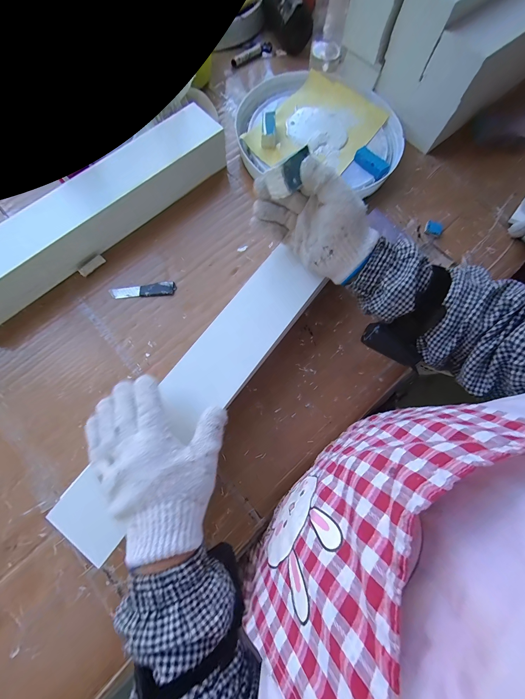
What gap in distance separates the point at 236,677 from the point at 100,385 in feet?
1.17

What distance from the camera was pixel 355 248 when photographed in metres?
0.29

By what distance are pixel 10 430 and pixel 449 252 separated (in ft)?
2.49

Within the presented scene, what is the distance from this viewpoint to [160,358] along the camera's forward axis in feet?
1.35

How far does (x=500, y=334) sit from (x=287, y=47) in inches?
30.16

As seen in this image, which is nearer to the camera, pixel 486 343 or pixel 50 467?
pixel 486 343

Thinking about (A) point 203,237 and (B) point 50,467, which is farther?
(A) point 203,237

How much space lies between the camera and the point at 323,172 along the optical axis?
270mm

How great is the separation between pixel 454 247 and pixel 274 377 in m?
0.41

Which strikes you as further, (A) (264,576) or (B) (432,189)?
(B) (432,189)

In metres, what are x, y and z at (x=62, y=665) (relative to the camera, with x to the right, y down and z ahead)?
(-0.237, 0.375, 0.316)

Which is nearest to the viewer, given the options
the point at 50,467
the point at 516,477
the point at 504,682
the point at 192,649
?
the point at 504,682

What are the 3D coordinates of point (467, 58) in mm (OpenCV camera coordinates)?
(316, -449, 411)

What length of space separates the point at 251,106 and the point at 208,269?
1.143 feet

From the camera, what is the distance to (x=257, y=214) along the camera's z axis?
1.110 feet

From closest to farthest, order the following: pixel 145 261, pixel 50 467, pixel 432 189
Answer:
pixel 50 467 < pixel 145 261 < pixel 432 189

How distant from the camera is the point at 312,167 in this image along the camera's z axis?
0.27 m

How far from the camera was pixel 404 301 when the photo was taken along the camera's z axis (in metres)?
0.29

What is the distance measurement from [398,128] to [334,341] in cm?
45.3

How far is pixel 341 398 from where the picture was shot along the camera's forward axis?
40.2 cm

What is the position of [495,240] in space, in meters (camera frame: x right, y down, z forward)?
(0.441, -0.208, 0.505)

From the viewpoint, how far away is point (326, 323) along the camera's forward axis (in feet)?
1.43

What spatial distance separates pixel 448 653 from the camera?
4.80 inches
